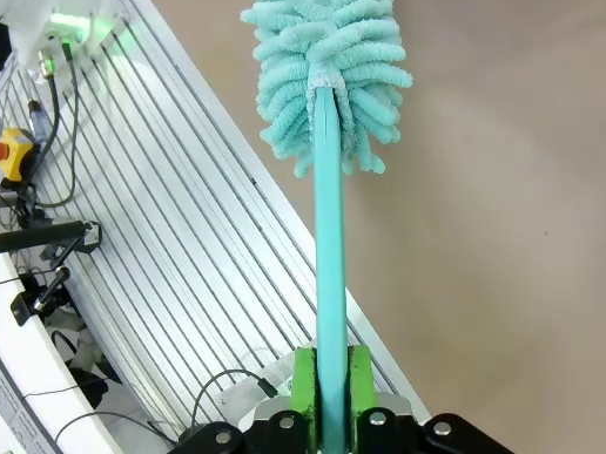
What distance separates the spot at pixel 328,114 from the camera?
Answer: Depth: 14.1cm.
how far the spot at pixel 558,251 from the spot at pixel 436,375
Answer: Approximately 16.1cm.
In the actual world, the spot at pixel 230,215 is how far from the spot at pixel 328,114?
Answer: Close to 44.7cm.
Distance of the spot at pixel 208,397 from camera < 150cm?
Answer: yep
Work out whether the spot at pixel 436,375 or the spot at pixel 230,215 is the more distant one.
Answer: The spot at pixel 230,215, it's more distant.
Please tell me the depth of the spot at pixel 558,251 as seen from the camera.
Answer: Depth: 32.1cm.
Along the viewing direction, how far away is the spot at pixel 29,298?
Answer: Depth: 61.3cm.
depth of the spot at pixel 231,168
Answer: It's about 56.7cm away.
